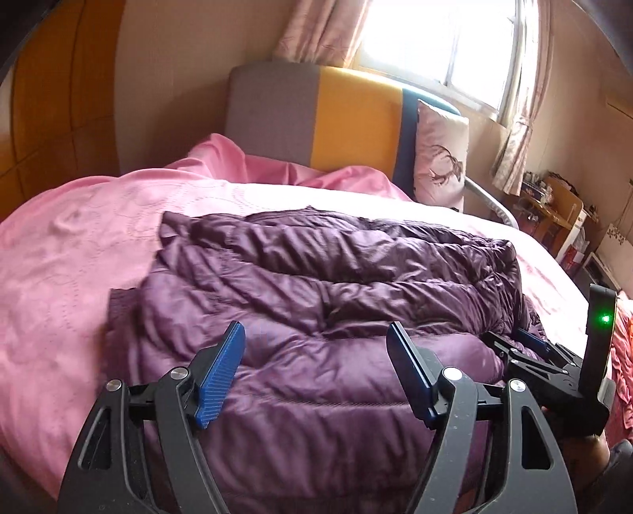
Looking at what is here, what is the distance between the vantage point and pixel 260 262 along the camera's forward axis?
204mm

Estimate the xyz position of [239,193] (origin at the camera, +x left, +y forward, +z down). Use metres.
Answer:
(0.137, 0.410, -0.128)

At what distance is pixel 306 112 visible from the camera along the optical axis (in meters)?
0.86

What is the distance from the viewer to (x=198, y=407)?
6.1cm

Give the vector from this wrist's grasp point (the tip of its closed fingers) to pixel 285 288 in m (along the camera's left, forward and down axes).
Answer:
(0.023, 0.053, -0.017)

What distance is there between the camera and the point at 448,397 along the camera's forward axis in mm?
63

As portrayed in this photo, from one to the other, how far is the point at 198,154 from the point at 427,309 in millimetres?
814

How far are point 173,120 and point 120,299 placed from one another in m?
1.28

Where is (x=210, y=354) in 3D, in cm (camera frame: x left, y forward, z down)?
(4.1, 8.4, 3.4)

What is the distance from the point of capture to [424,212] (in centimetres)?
49.3

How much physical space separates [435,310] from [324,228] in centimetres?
12.9

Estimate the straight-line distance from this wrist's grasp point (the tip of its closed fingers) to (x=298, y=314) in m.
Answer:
0.04

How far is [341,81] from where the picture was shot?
822mm

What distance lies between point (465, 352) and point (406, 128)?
42.85 inches

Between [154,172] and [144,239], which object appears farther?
[154,172]

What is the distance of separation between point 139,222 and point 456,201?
1220mm

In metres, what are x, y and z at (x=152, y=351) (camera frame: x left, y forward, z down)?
(0.102, 0.120, 0.053)

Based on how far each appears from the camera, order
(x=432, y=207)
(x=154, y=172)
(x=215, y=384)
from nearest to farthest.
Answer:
1. (x=215, y=384)
2. (x=154, y=172)
3. (x=432, y=207)

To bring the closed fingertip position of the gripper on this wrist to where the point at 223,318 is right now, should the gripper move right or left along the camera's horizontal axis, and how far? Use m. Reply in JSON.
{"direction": "left", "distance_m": 0.061}

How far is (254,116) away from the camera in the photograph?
83.6 cm

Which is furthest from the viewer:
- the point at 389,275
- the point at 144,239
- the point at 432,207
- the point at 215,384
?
the point at 432,207

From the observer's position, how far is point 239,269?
0.623 ft

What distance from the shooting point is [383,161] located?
101.3cm

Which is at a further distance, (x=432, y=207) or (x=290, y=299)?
(x=432, y=207)

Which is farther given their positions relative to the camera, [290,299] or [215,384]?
[290,299]

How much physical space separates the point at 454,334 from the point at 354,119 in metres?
1.00

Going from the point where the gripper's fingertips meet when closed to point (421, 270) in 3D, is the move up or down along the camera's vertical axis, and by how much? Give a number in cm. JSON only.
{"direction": "up", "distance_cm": 3.0}
